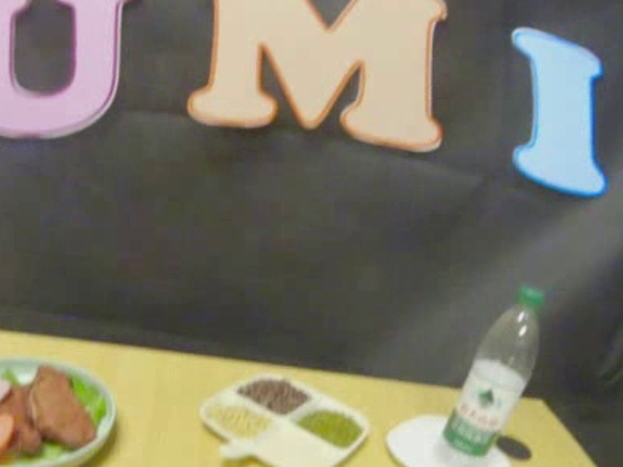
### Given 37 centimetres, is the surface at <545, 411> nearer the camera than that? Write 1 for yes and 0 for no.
0

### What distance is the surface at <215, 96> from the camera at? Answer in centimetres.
Roughly 66.8 centimetres.

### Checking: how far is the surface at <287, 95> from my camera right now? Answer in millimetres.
Roughly 683 millimetres.

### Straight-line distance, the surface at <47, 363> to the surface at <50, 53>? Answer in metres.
Roughly 0.480 metres.

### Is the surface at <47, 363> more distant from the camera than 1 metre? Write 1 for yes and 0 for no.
0

